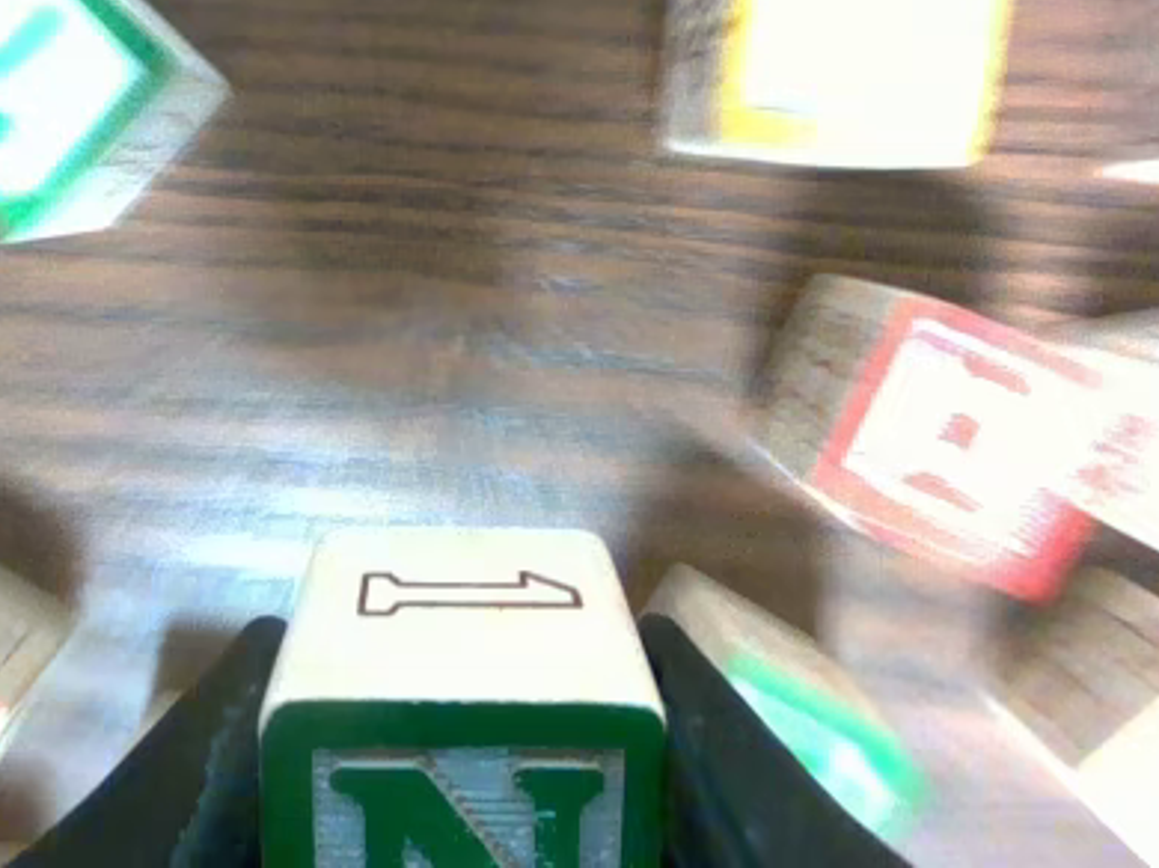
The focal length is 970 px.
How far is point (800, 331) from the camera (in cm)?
15.0
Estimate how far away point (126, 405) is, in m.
0.151
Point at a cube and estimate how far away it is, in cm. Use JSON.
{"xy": [459, 720], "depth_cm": 7.6}
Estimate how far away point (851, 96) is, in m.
0.116
